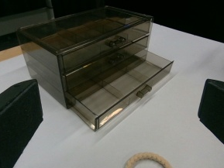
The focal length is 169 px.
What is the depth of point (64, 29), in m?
0.341
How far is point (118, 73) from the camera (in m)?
0.348
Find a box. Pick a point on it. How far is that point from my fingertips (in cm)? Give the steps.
Where the fingertips would meet: at (122, 96), depth ~ 11.2 cm
Box: at (91, 49), depth ~ 26.1 cm
Forward = object depth - fingertip depth = 26.1 - 11.2 = 14.9 cm
Right of the fingertips ~ -3.6 cm
Down from the fingertips ~ -6.9 cm
Distance = sqrt(forward**2 + right**2 + down**2) = sqrt(14.9**2 + (-3.6)**2 + (-6.9)**2) = 16.8 cm
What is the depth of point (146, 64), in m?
0.400
